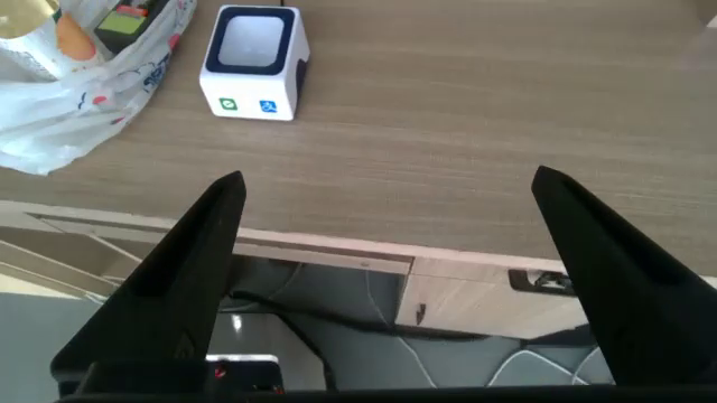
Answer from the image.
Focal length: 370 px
Operator: Give the pixel coordinates of the bag. Format: JSON
Robot: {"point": [78, 91]}
Operator: Estimate how far the scanner at (255,62) lies from point (552,37) in the physical scene. Answer in meters. Format: JSON
Robot: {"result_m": 0.39}
Operator: So how far away from us is point (361,166) in this picture in meters? Format: JSON
Robot: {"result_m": 0.39}
